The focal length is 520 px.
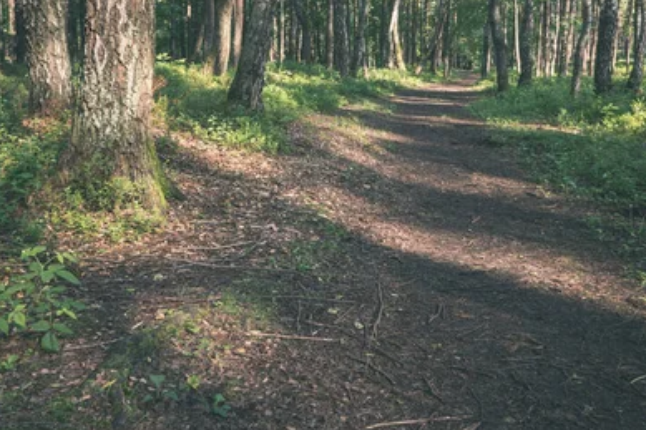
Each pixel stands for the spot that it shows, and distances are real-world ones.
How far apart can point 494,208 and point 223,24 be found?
10537 millimetres

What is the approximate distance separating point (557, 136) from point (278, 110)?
20.2 feet

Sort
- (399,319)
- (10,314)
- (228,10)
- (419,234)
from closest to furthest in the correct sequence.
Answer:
(10,314) → (399,319) → (419,234) → (228,10)

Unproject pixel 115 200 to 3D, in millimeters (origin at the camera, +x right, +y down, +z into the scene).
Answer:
(-2138, -159, 5250)

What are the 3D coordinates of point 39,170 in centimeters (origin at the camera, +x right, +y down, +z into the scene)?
(-311, -49, 553)

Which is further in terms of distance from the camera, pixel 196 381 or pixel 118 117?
pixel 118 117

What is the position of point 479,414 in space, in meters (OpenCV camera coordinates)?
(0.95, 1.21, 3.32)

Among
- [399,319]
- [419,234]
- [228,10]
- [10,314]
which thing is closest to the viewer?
[10,314]

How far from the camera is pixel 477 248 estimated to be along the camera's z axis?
20.1 ft

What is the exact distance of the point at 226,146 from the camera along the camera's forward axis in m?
8.43

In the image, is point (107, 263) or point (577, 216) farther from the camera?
point (577, 216)

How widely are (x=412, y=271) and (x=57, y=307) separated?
3299 mm

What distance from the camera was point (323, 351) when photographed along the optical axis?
3.89 m

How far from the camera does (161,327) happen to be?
3761 millimetres

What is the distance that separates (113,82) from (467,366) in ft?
13.7

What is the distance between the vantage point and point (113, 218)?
17.0 ft

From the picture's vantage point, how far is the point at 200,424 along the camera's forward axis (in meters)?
3.04

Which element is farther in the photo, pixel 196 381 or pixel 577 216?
pixel 577 216

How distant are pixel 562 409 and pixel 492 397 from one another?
40 cm

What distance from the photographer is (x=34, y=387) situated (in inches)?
122

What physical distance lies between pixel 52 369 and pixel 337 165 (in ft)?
20.5

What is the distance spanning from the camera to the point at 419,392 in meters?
3.54

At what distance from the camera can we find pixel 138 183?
5410mm
